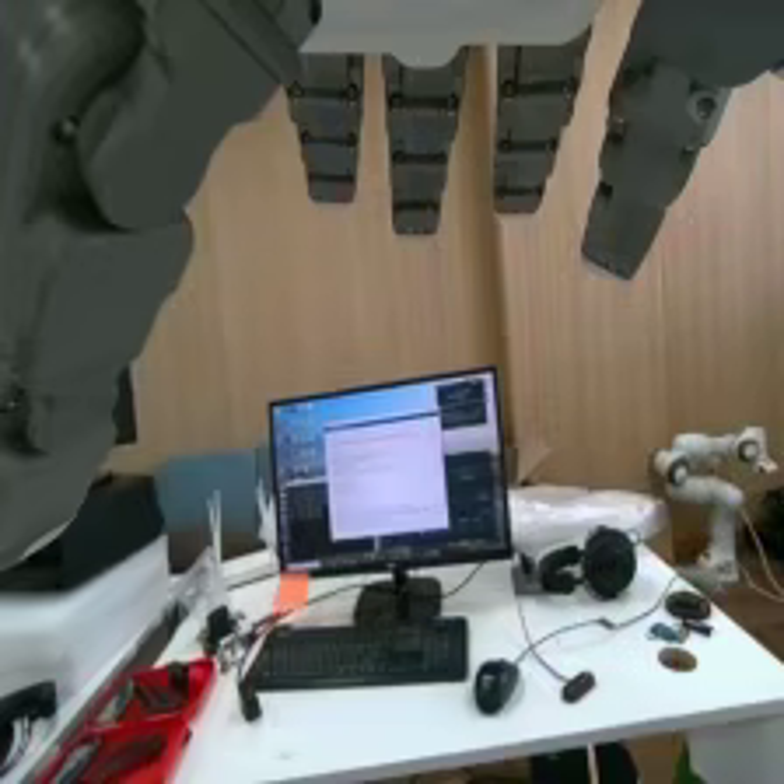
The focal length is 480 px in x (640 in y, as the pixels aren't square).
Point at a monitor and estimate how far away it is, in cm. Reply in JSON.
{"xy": [407, 474], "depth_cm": 108.1}
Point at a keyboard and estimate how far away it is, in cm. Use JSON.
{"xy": [435, 652], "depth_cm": 90.9}
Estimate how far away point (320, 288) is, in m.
2.654
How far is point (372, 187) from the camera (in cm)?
262.9
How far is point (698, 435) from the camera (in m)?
2.448
